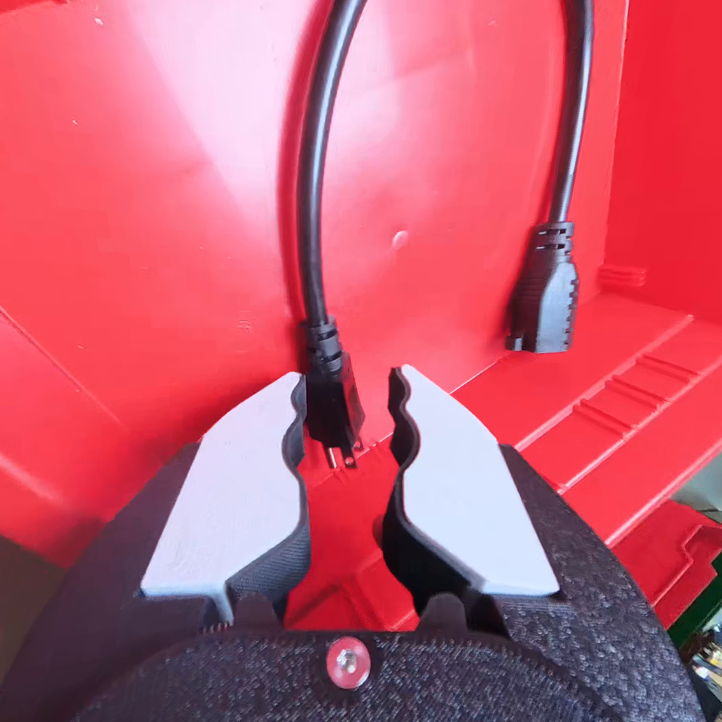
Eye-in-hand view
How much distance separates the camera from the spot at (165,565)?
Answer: 6.1 cm.
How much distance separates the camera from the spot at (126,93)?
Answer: 10.5 cm.
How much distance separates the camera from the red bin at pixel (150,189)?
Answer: 11.4 cm.
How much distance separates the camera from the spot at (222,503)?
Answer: 7.3 cm.
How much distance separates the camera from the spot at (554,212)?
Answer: 18.8 cm.
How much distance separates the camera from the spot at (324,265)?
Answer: 15.0 cm.
